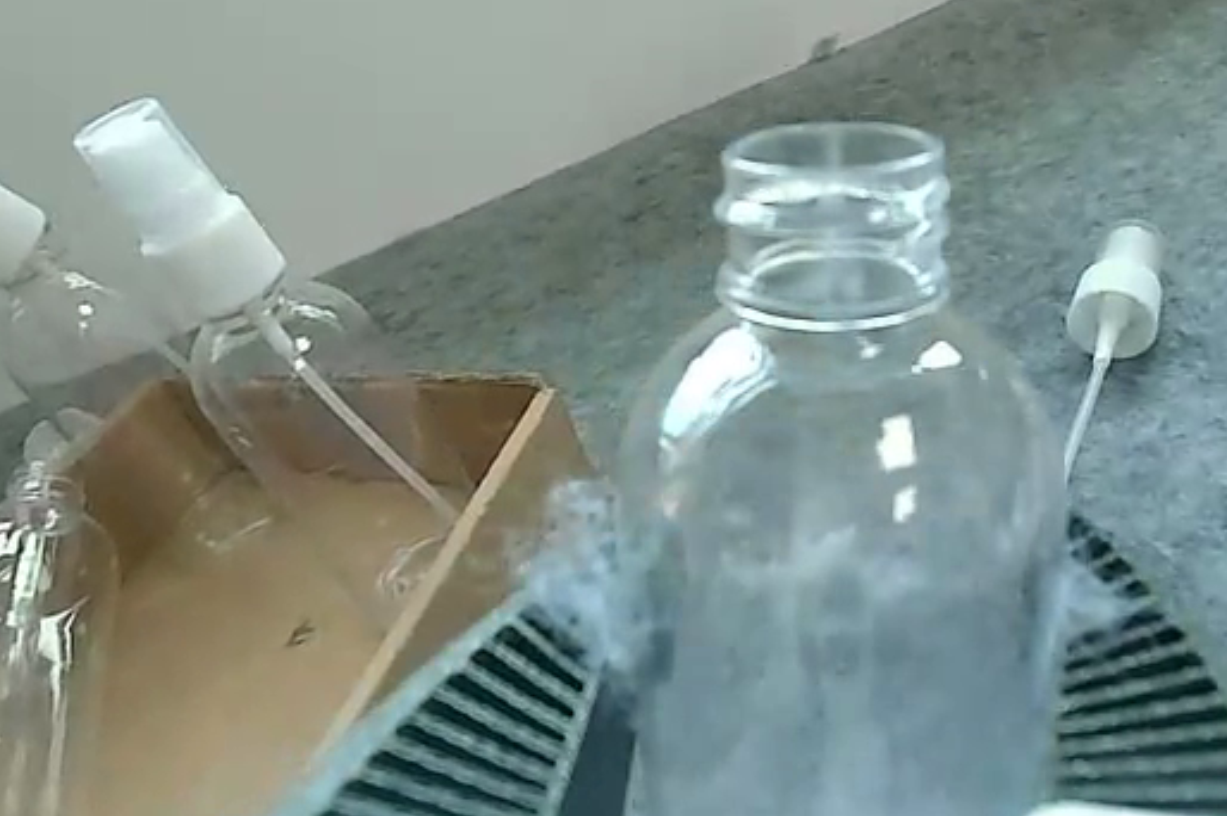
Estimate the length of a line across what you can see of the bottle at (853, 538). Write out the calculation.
Real size ~ 4.6 cm
Opposite edges: (621, 538), (1061, 538)
Size in the image = 1061 - 621 = 440 px
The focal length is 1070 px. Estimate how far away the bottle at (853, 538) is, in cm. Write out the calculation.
Distance from the camera = focal length * real size / size in the image = 1070 * 4.6 / 440 = 11.2 cm
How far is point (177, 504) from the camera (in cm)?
33.0
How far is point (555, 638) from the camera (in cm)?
11.0
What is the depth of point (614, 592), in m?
0.113
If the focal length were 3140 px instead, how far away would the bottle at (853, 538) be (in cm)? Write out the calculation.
Distance from the camera = focal length * real size / size in the image = 3140 * 4.6 / 440 = 32.8 cm
